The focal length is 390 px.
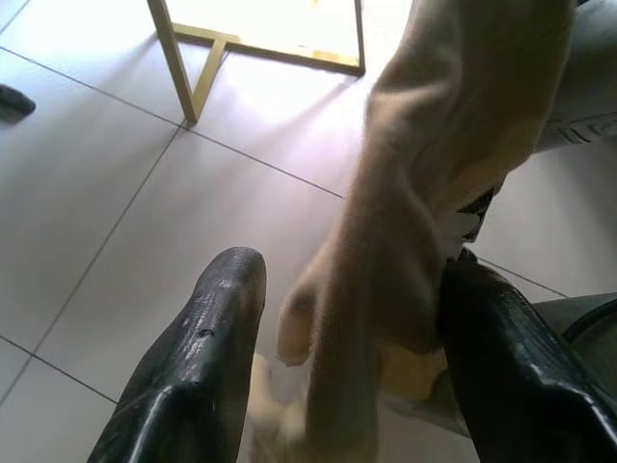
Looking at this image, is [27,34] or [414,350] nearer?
[414,350]

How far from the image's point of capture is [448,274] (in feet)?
0.276

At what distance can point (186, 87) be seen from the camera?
79.8 centimetres

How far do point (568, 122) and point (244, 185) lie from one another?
64.1cm

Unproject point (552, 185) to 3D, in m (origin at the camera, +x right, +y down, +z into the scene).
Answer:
(0.556, -0.103, 0.868)

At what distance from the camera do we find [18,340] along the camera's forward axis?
0.745 meters

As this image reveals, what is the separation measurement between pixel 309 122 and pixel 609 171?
0.699m

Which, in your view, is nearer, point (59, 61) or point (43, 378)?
point (43, 378)

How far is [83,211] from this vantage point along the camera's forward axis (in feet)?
2.712

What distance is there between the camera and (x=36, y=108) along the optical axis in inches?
34.85

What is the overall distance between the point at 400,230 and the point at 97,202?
0.895 meters

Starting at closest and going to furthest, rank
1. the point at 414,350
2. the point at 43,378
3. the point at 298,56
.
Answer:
the point at 414,350
the point at 43,378
the point at 298,56

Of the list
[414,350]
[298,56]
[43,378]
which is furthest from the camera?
[298,56]

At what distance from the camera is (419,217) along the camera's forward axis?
79 mm

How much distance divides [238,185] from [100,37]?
0.523 m

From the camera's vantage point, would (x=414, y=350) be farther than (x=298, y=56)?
No

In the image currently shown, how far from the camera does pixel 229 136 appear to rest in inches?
33.65

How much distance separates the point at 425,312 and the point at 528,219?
89.9cm

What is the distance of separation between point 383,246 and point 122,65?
1018 mm

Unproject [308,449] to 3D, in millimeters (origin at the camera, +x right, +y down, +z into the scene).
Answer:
(0, 45, 79)

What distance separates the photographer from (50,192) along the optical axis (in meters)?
0.841

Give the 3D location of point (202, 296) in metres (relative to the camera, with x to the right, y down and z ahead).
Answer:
(-0.020, 0.012, 0.072)

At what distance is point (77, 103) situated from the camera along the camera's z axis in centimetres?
88.1
